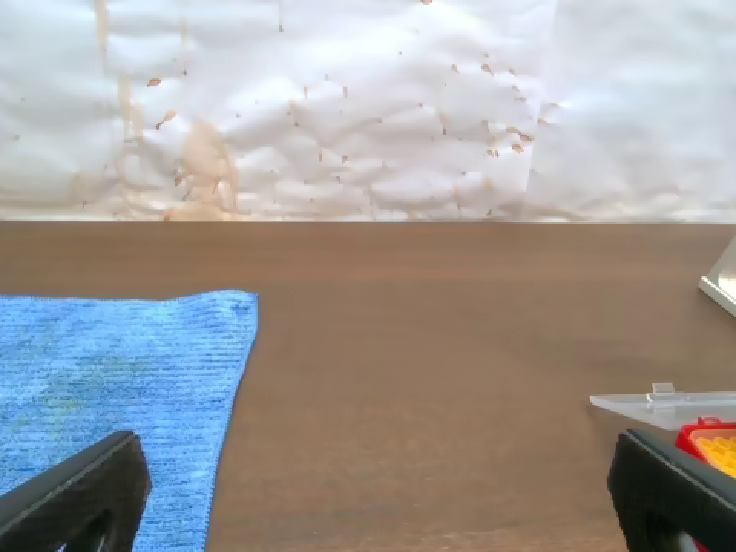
Q: Left/right offset of the cloth at (25, 374) with respect to the end effector (inches)? Round it.
A: Left: 10 inches.
Q: What is the projected distance from the fingertips to the cloth at (25, 374) along the approach direction (inches)? Round it.
A: Roughly 8 inches.
